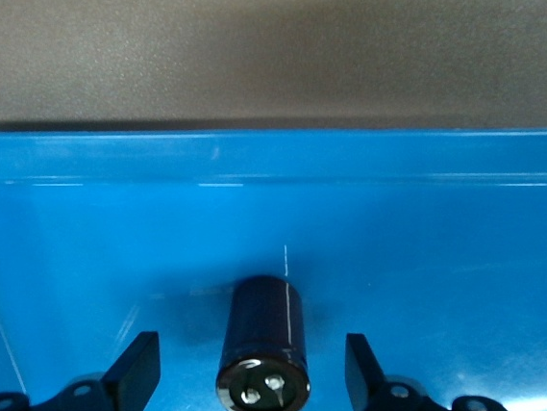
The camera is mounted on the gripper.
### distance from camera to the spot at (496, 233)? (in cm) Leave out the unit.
14.5

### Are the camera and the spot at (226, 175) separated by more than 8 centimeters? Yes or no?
yes

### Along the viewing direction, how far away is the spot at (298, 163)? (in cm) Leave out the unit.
10.6

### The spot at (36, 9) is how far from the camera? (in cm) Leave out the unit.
12.0

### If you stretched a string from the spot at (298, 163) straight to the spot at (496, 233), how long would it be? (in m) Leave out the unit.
0.093

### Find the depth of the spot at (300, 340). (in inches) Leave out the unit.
4.9

